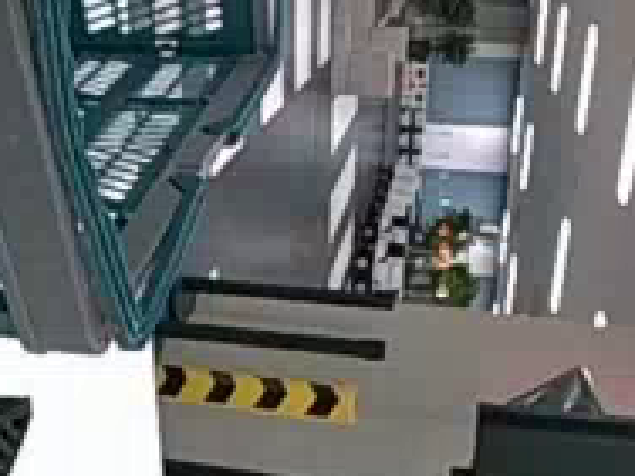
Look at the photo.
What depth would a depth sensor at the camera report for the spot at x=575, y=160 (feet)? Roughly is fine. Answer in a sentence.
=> The camera is separated from the spot at x=575, y=160 by 28 ft.
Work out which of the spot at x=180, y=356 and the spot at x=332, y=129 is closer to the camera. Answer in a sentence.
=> Comparing how far the spot at x=180, y=356 and the spot at x=332, y=129 are from the camera, the nearer is the spot at x=180, y=356.
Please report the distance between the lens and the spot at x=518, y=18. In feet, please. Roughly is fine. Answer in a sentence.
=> Along the camera's viewing axis, the spot at x=518, y=18 is 42 ft out.
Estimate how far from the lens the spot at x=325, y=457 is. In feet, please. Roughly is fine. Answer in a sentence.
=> The spot at x=325, y=457 is at a depth of 9 ft.
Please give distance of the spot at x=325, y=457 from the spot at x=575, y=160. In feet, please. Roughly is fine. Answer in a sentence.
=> The estimated distance from the spot at x=575, y=160 to the spot at x=325, y=457 is 22 ft.
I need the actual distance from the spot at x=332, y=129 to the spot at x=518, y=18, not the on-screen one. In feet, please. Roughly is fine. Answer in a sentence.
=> distance from the spot at x=332, y=129 to the spot at x=518, y=18 is roughly 24 ft
